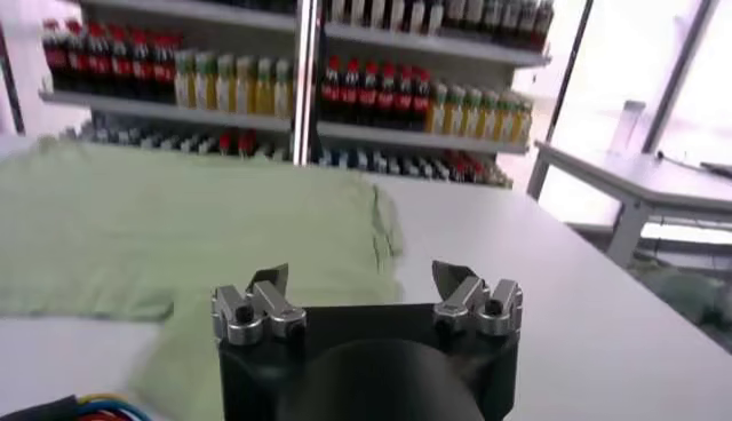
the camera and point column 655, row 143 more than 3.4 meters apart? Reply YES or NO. NO.
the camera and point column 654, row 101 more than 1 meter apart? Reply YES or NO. YES.
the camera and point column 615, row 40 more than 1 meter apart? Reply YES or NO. YES.
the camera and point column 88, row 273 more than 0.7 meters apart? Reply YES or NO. NO.
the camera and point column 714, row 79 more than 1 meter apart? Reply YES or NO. YES.
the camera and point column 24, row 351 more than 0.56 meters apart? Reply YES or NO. NO.
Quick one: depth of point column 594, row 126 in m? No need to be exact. 2.3
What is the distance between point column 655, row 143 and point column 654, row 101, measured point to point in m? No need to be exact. 0.3
